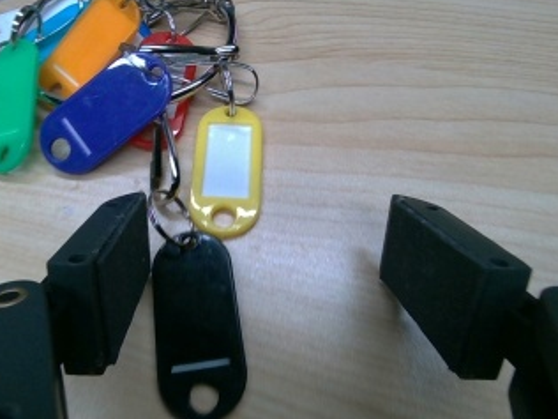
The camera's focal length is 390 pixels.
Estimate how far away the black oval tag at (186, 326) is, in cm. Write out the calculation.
Real span ≈ 2.1 cm
Opposite edges: (156, 328), (239, 324)
Span in the image = √((239 - 156)² + (328 - 324)²) = 83 px
Distance = focal length · real span / span in the image = 390 · 2.1 / 83 = 9.9 cm
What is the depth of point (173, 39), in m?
0.14
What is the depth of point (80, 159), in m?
0.12
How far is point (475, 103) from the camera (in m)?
0.14
